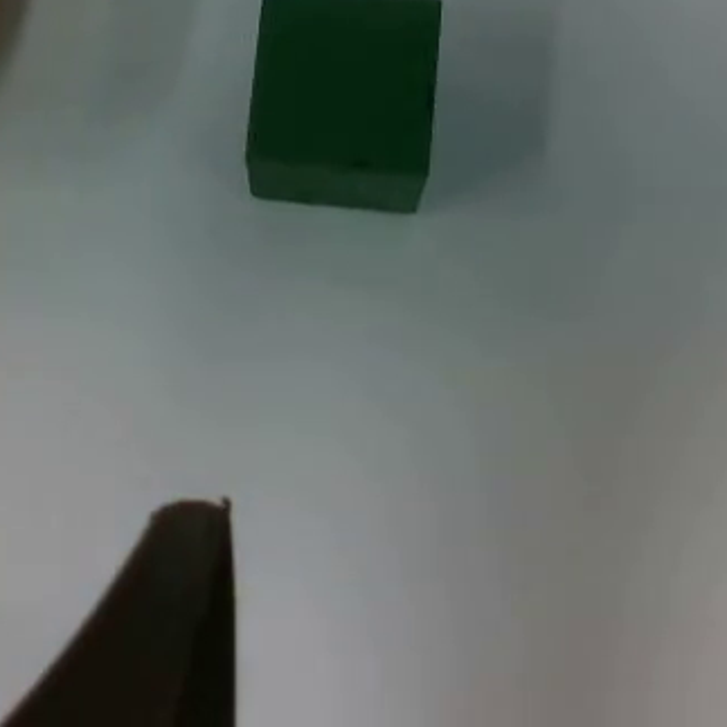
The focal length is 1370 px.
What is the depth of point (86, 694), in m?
0.085
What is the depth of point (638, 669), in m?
0.370
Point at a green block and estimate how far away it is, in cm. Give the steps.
Location: (347, 61)
Edges: (254, 89), (433, 106)
Size in the image = √((433 - 254)² + (106 - 89)²) = 180 px
True size ≈ 4.7 cm
Distance = focal length · true size / size in the image = 1370 · 4.7 / 180 = 35.8 cm
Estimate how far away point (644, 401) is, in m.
0.386
